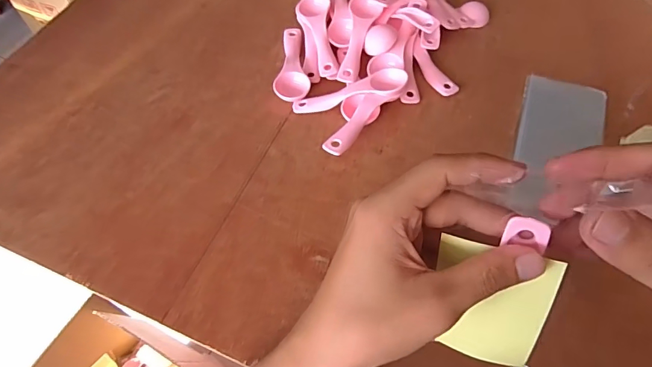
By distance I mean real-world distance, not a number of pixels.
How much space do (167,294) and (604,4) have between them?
58.3 cm

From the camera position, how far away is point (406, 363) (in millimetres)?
305

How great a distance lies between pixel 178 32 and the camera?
0.500 metres

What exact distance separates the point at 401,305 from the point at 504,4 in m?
0.468

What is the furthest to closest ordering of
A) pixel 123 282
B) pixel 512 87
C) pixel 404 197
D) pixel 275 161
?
pixel 512 87 > pixel 275 161 > pixel 123 282 > pixel 404 197

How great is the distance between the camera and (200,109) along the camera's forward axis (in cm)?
43.8

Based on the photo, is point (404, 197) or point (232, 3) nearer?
point (404, 197)

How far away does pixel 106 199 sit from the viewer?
0.377m

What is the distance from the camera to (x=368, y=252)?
0.211 m

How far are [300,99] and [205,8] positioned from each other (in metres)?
0.200

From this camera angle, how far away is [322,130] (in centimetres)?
42.4

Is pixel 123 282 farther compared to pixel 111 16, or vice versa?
pixel 111 16

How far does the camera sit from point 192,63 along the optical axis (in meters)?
0.469

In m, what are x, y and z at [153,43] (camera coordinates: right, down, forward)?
(-0.201, -0.162, 0.491)

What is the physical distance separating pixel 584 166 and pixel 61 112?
0.462 meters

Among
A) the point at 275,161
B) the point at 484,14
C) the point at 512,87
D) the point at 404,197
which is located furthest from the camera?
the point at 484,14

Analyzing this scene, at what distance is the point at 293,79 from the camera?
438 millimetres

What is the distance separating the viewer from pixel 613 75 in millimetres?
462

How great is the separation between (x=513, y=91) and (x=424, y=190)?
298mm

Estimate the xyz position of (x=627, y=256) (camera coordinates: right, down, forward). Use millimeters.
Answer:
(116, 28, 166)

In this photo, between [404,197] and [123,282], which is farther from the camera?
[123,282]

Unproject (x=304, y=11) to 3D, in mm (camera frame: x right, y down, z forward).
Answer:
(-25, -196, 490)

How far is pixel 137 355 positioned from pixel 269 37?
783mm
